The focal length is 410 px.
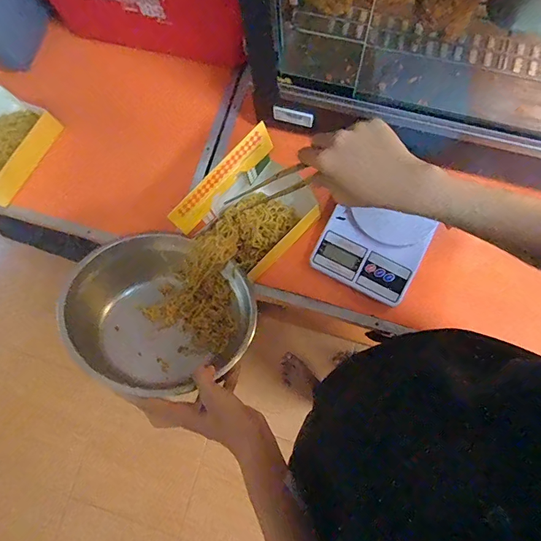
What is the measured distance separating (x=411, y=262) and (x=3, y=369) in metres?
1.593

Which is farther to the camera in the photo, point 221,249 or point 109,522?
point 109,522

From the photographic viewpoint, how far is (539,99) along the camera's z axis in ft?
1.747

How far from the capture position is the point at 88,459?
1.431 meters

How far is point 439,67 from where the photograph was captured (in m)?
0.540

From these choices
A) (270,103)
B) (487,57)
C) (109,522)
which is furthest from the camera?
(109,522)

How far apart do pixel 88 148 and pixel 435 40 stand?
1.916 ft

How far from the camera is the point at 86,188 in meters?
0.743

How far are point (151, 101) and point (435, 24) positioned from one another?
484 millimetres

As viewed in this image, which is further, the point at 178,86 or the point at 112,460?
the point at 112,460

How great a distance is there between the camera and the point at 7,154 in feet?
2.270

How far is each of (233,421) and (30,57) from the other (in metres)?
0.719

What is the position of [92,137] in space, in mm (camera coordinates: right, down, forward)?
(-319, -240, 735)

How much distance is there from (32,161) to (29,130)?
0.054m

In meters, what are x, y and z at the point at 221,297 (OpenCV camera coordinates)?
(-0.071, 0.038, 0.586)

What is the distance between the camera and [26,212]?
69.9 cm

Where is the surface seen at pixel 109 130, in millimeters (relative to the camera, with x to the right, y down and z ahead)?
(-293, -254, 744)

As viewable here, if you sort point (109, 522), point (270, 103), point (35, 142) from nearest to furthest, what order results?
point (270, 103), point (35, 142), point (109, 522)

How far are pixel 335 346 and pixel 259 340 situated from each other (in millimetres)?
266

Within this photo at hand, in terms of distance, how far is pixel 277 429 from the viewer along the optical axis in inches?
51.40

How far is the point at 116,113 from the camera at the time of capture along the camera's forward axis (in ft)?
2.422

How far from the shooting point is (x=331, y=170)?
0.410m

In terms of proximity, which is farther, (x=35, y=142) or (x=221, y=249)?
(x=35, y=142)
